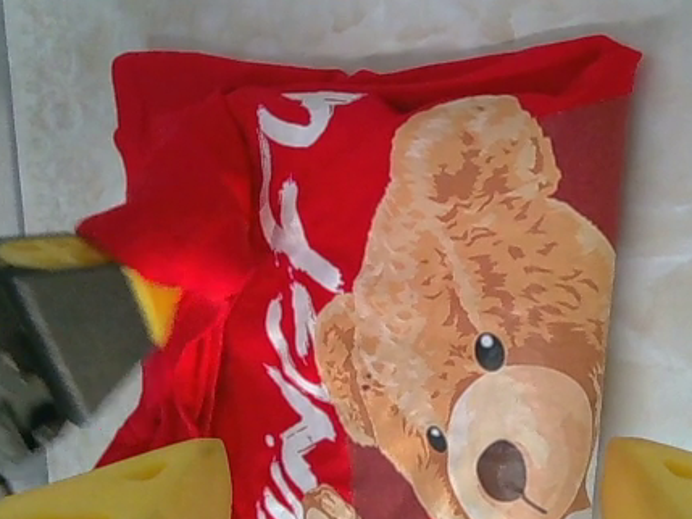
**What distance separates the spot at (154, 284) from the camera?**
Somewhere near 9.2 in.

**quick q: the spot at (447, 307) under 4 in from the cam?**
no

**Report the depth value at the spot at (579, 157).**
The depth is 5.8 in.

